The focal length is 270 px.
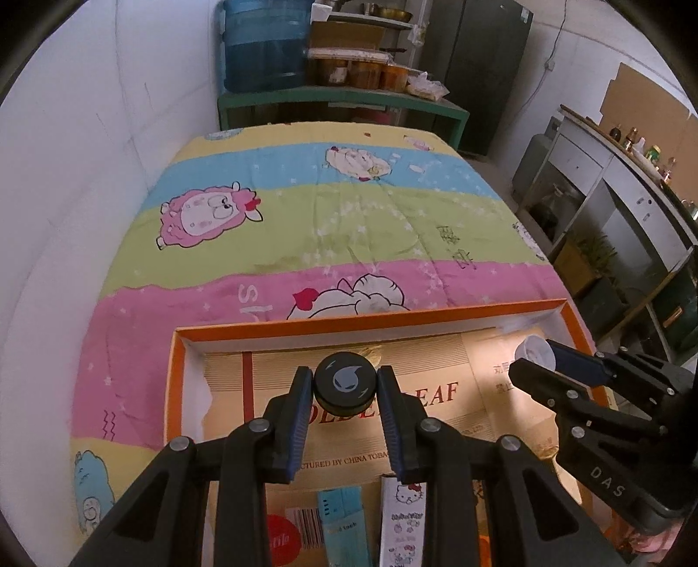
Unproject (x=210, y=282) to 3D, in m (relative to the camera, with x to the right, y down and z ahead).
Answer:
(-0.105, -0.018, 0.189)

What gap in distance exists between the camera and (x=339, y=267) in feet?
0.69

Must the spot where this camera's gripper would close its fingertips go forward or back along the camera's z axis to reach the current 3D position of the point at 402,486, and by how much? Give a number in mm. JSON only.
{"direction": "back", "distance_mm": 19}

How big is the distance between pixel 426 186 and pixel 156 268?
316 mm

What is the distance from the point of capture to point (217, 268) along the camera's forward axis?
19.8cm

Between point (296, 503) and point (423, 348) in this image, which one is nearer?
point (296, 503)

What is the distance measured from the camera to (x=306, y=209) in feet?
0.82

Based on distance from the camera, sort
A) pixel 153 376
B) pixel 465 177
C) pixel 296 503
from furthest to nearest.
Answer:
pixel 465 177, pixel 153 376, pixel 296 503

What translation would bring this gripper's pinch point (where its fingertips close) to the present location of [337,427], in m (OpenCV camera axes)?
(-0.004, 0.034, 0.010)

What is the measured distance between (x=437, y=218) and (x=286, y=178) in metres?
0.18

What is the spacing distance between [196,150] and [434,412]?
1.556ft

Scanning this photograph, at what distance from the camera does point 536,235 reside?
1.11 metres

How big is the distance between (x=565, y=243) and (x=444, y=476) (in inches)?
53.45

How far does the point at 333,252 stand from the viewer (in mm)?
217

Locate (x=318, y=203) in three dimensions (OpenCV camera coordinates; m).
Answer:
(-0.027, -0.103, 0.256)

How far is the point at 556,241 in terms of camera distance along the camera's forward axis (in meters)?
0.98

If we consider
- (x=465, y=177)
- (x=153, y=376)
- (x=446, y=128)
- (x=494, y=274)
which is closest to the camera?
(x=153, y=376)

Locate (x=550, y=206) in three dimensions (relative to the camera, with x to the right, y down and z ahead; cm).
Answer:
(108.2, -52.5, 103.4)

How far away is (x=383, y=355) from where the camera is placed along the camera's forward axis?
16.8cm

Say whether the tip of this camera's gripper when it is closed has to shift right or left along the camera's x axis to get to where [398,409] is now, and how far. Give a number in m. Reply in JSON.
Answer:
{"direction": "right", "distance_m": 0.018}

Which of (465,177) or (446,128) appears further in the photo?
(446,128)

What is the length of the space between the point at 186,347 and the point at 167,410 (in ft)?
0.14

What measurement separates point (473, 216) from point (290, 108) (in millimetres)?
1372

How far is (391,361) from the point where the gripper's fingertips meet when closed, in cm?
4.7

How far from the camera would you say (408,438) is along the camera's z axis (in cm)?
6.9

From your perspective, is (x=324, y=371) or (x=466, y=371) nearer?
(x=324, y=371)

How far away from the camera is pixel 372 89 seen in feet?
2.13
